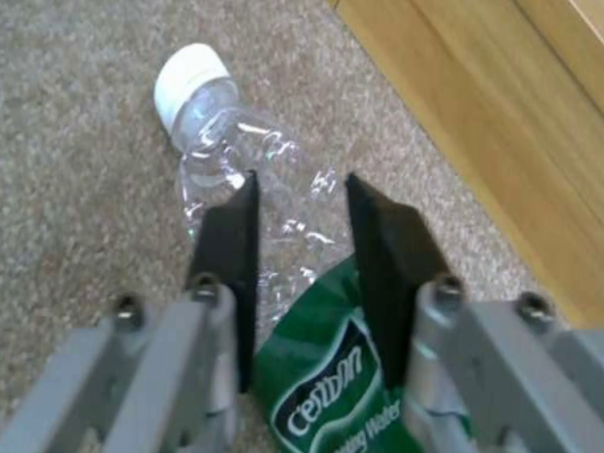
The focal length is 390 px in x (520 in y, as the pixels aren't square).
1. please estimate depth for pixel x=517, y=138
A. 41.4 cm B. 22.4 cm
B.
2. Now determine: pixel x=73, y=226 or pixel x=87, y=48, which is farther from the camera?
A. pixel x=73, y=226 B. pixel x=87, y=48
B.
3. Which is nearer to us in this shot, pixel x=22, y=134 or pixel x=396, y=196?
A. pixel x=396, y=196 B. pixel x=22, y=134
B.
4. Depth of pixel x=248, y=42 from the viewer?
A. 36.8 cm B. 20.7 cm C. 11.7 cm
B.
